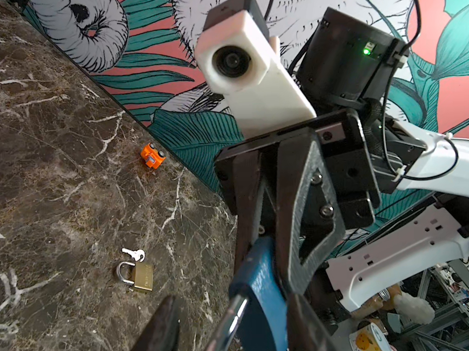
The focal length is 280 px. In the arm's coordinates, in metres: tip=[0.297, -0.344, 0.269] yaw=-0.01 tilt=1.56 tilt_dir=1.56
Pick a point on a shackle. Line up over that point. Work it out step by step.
Shackle: at (218, 344)
Spot straight below the gripper: (227, 310)
Error right in the image ≈ -0.002 m
Error up in the image ≈ -0.010 m
Image right, in the arm's axes = (cos(yaw), sin(yaw)) = (cos(-0.01), sin(-0.01)) = (1.000, -0.010)
Image up, in the arm's axes = (-sin(yaw), cos(yaw)) = (0.010, 1.000)
Move = error right × image right + error up × image up = -0.002 × (1.000, -0.010) + (-0.010) × (0.010, 1.000) = (-0.002, -0.010) m
Goal = tip + move = (0.297, -0.344) + (-0.002, -0.010) = (0.295, -0.354) m
Distance to move = √((-0.002)² + (-0.010)²) = 0.010 m
Lined up before the move (within 0.02 m)? 0.010 < 0.02, so yes
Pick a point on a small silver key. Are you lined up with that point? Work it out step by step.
Small silver key: at (134, 253)
Spot straight below the gripper: (227, 310)
Error right in the image ≈ 0.045 m (measured in the arm's xy plane; from this camera angle, the point appears left of the landing spot)
Error up in the image ≈ 0.231 m
Image right, in the arm's axes = (cos(yaw), sin(yaw)) = (cos(-0.01), sin(-0.01)) = (1.000, -0.010)
Image up, in the arm's axes = (-sin(yaw), cos(yaw)) = (0.010, 1.000)
Move = error right × image right + error up × image up = 0.045 × (1.000, -0.010) + 0.231 × (0.010, 1.000) = (0.047, 0.231) m
Goal = tip + move = (0.297, -0.344) + (0.047, 0.231) = (0.344, -0.113) m
Distance to move = √(0.047² + 0.231²) = 0.236 m
Lined up (within 0.02 m)? 0.236 ≥ 0.02, so no
